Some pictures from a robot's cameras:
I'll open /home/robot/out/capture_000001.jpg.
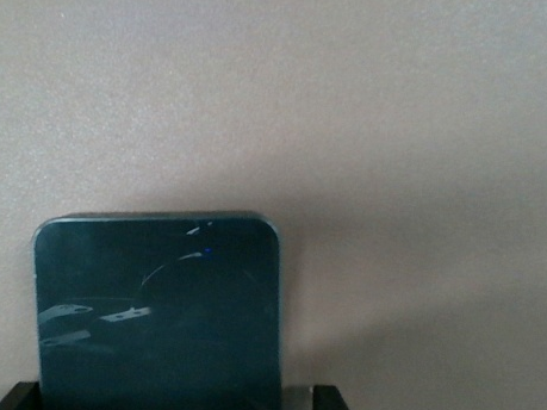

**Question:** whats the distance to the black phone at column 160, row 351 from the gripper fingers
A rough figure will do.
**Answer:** 3 cm

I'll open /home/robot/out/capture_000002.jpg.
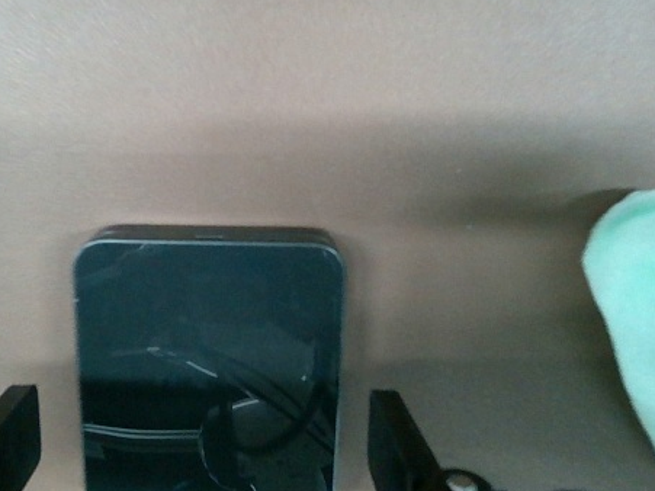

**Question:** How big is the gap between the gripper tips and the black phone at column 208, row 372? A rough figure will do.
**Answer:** 2 cm

